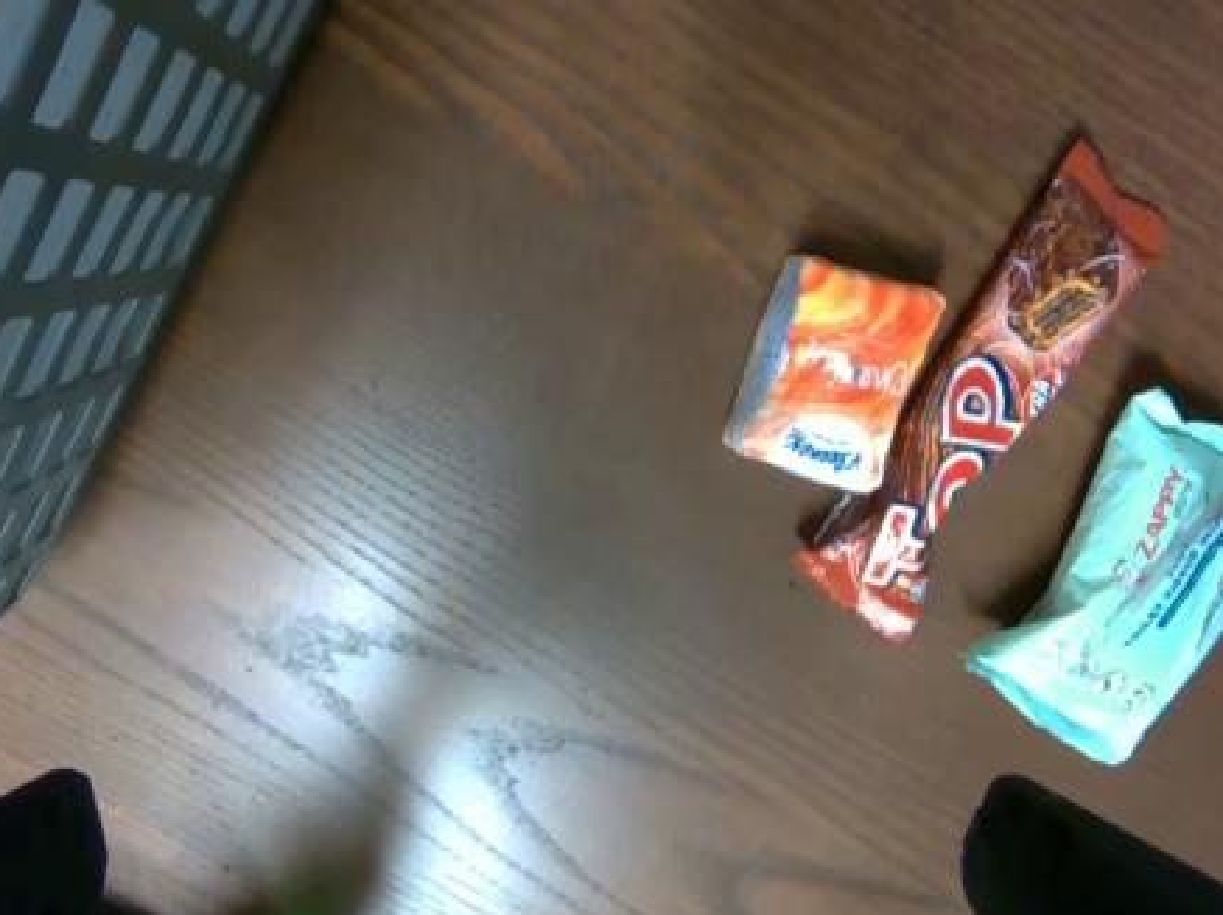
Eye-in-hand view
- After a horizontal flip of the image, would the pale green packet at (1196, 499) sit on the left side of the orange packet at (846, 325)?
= yes
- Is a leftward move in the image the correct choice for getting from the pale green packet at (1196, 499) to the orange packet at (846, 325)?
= yes
